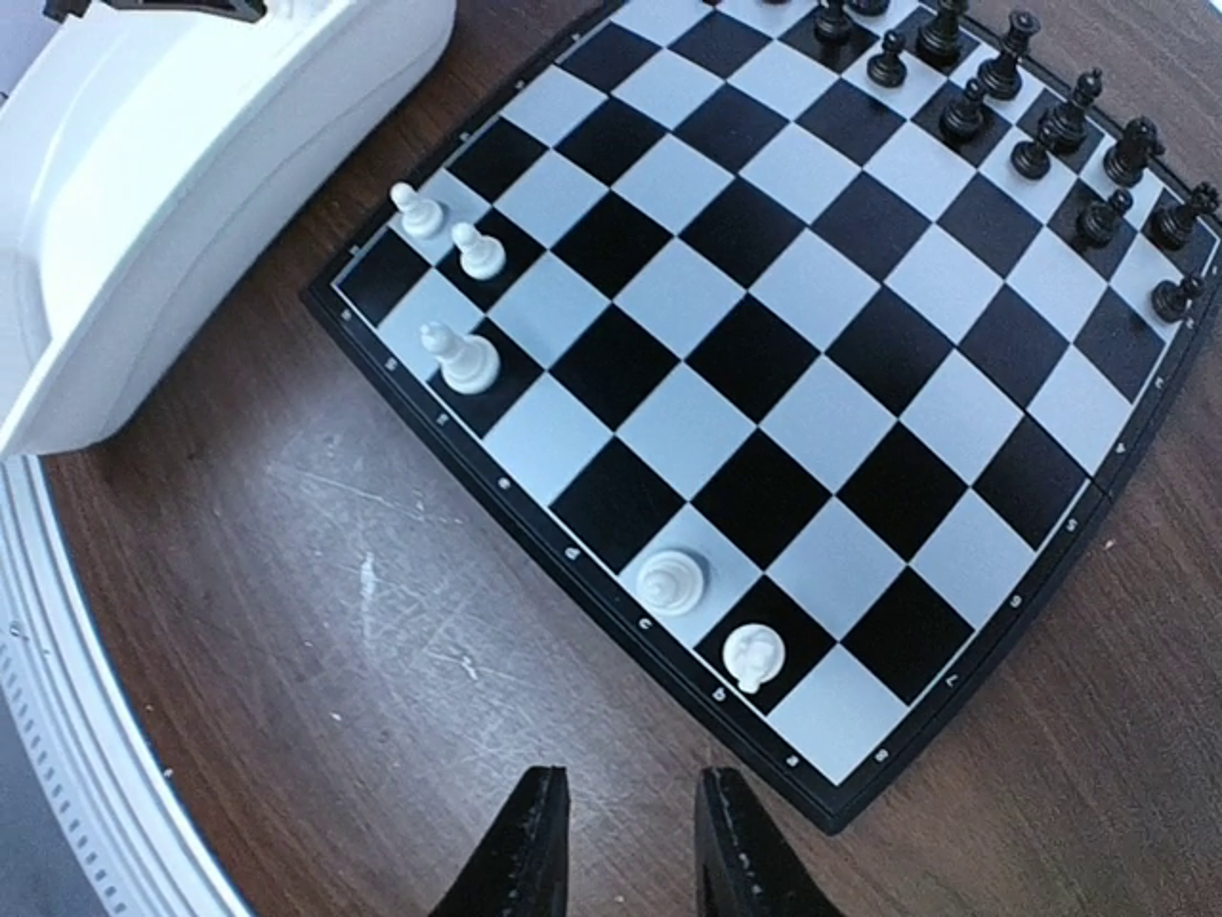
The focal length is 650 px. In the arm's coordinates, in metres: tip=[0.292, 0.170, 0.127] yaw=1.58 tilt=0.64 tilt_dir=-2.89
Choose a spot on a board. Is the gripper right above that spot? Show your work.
Board: pixel (821, 354)
Spot straight below the gripper: (688, 698)
Error right in the picture ~ 0.046 m
Error up in the picture ~ 0.105 m
Picture right, in the arm's axes = (cos(yaw), sin(yaw)) = (cos(1.58), sin(1.58)) = (-0.009, 1.000)
Picture up, in the arm's axes = (-sin(yaw), cos(yaw)) = (-1.000, -0.009)
Move = error right * picture right + error up * picture up = 0.046 * (-0.009, 1.000) + 0.105 * (-1.000, -0.009) = (-0.105, 0.045) m
Target = tip + move = (0.292, 0.170) + (-0.105, 0.045) = (0.187, 0.215) m
Length of the move = sqrt((-0.105)**2 + 0.045**2) = 0.114 m
Lined up (within 0.02 m)? 0.114 >= 0.02, so no
